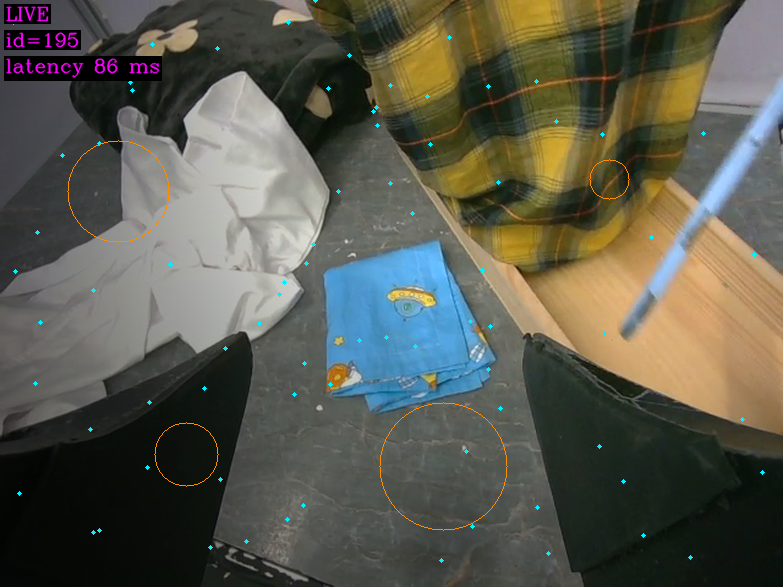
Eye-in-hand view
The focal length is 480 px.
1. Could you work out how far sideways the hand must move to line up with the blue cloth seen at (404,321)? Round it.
Right: 2 centimetres.
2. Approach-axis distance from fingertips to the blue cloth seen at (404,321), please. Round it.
About 24 centimetres.
